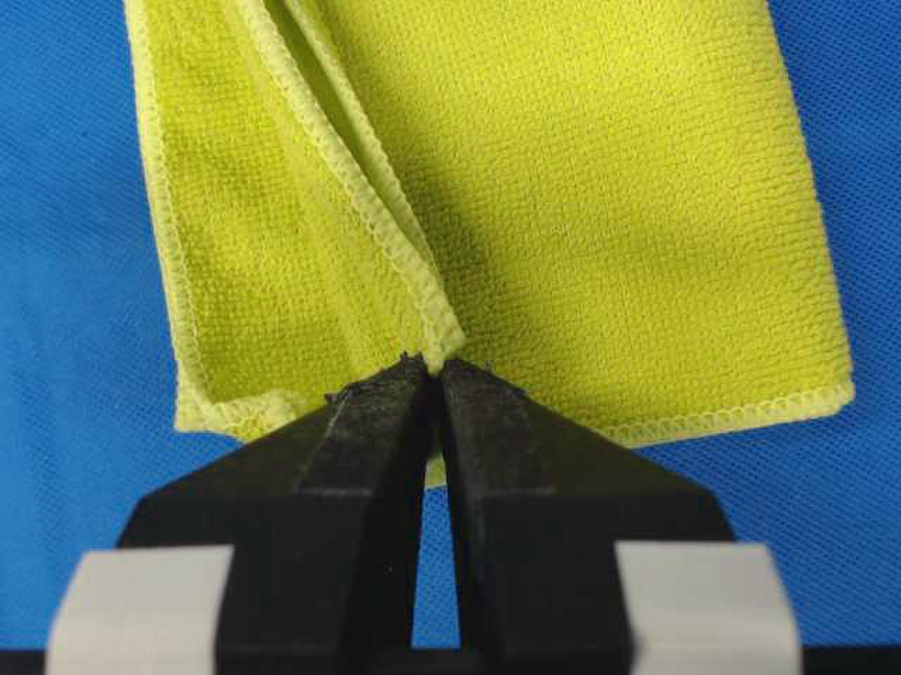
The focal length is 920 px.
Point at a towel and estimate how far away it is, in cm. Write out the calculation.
Pixel: (558, 193)
Edges: (154, 223), (821, 223)
Apparent span = 821 - 154 = 667 px
Physical span ≈ 13.0 cm
Distance from the camera = focal length * physical span / apparent span = 920 * 13.0 / 667 = 17.9 cm
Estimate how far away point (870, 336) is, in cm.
19.4
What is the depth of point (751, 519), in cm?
19.3
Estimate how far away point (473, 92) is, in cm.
18.5
